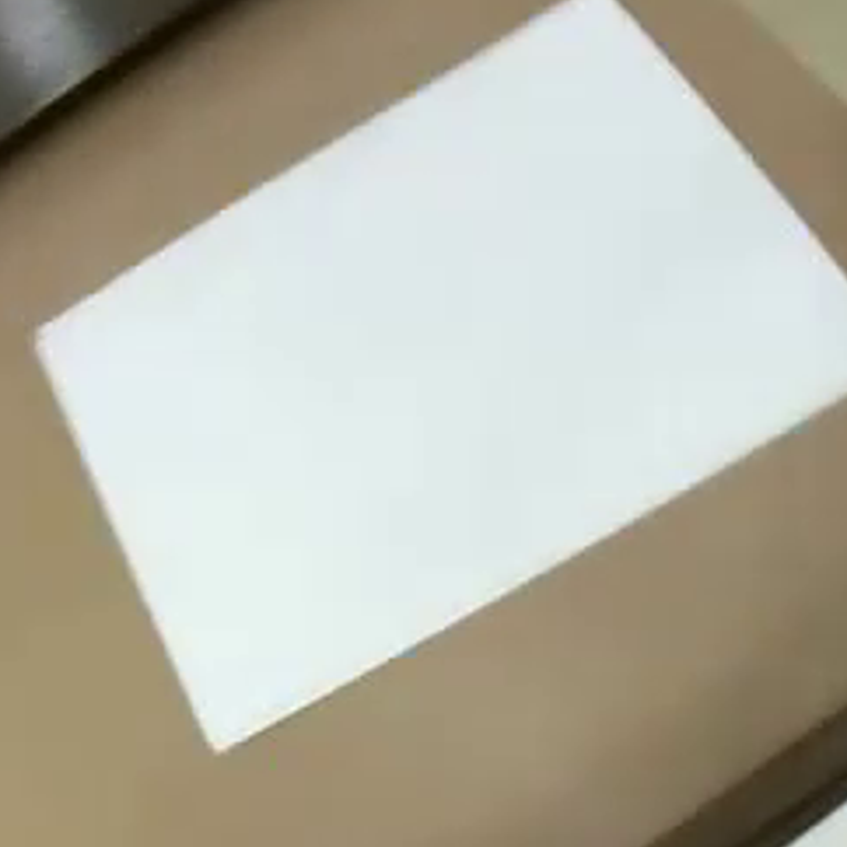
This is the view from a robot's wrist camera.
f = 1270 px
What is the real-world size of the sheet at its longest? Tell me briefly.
Best guess, 11.8 in.
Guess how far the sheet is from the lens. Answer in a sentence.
It's 19.5 in away.
